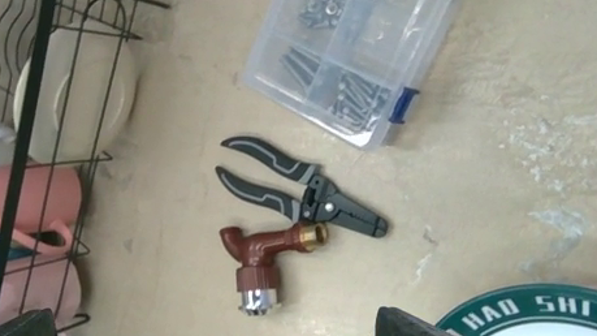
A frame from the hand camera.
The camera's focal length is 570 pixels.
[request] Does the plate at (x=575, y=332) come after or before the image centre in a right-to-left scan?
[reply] before
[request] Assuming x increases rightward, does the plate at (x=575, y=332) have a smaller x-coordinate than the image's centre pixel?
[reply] no
